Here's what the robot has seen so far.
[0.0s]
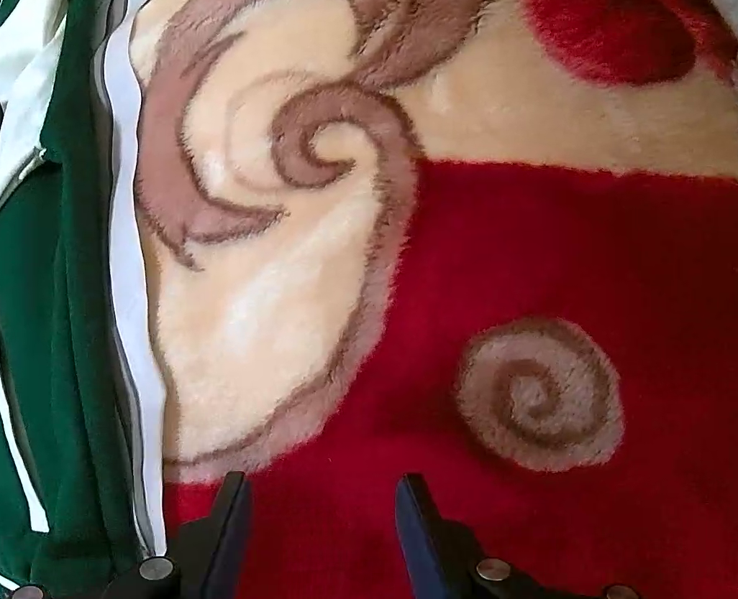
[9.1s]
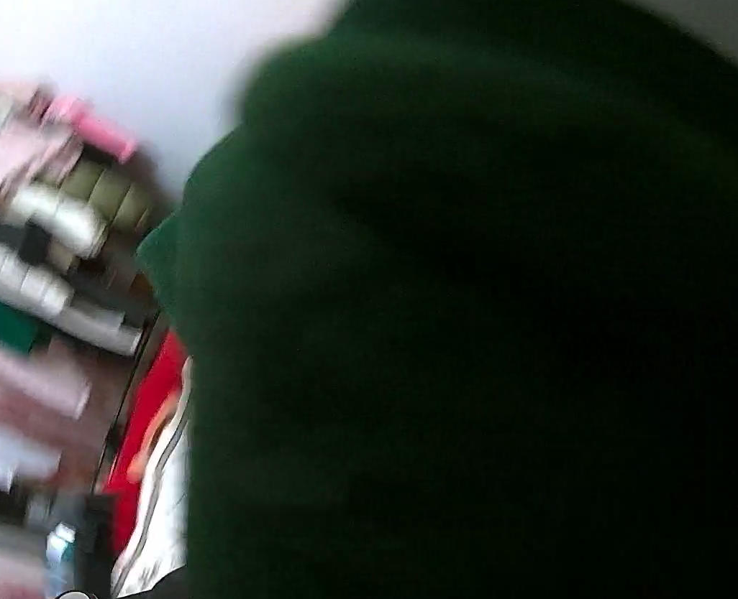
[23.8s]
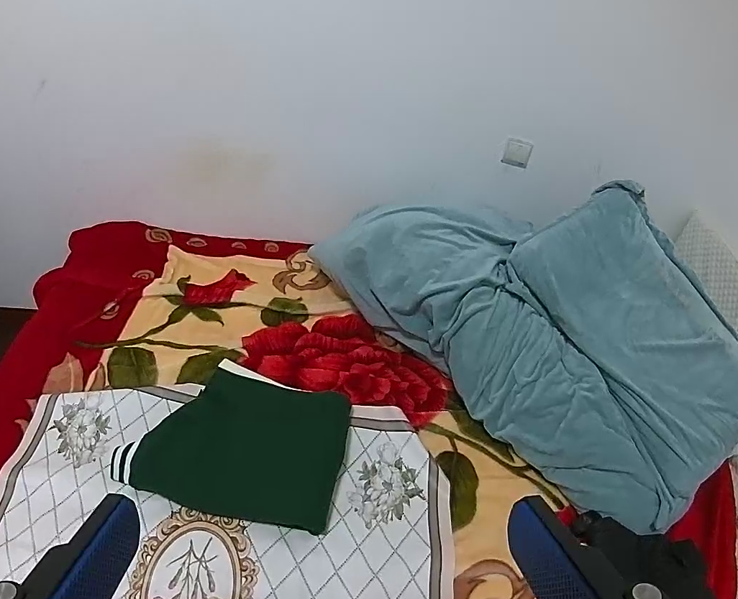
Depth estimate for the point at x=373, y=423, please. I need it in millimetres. 879
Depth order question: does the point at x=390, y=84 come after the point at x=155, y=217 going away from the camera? no
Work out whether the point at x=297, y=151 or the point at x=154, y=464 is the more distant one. point at x=297, y=151
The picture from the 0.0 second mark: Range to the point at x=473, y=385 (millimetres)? 131
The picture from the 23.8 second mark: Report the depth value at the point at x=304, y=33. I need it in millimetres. 992
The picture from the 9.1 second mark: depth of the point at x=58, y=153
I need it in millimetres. 1339
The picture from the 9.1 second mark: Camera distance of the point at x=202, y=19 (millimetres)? 983
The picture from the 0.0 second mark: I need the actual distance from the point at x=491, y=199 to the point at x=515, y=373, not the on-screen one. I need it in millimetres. 55
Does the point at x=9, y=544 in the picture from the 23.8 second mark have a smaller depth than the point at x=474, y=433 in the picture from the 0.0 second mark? no
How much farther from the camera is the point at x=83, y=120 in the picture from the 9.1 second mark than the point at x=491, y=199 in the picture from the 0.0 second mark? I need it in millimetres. 1156
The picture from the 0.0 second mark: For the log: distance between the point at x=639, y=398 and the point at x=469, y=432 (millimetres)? 57
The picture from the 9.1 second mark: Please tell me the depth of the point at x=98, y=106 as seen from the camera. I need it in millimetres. 1226
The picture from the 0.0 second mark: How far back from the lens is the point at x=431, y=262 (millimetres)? 141
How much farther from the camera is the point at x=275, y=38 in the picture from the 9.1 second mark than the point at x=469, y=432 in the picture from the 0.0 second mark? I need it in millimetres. 913
